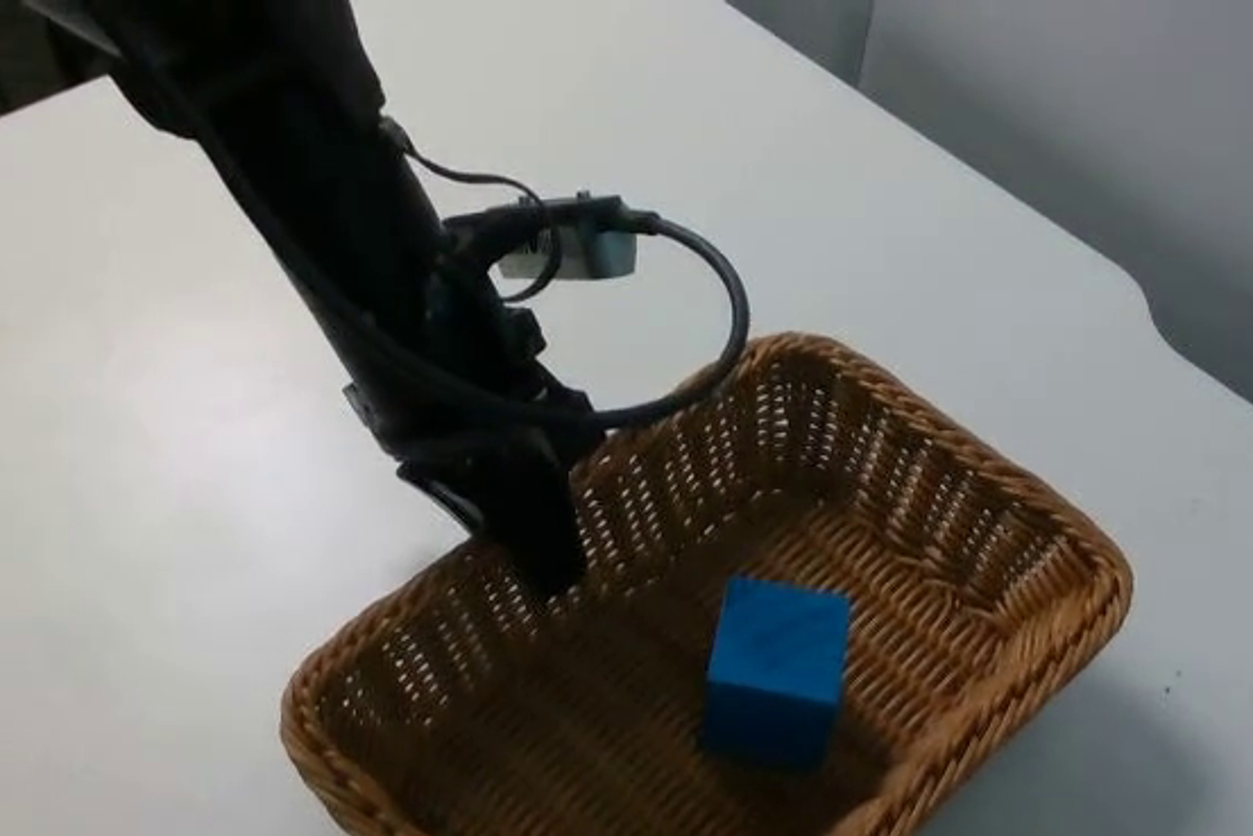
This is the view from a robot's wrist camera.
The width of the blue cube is 5 centimeters.
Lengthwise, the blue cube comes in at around 7 centimeters.
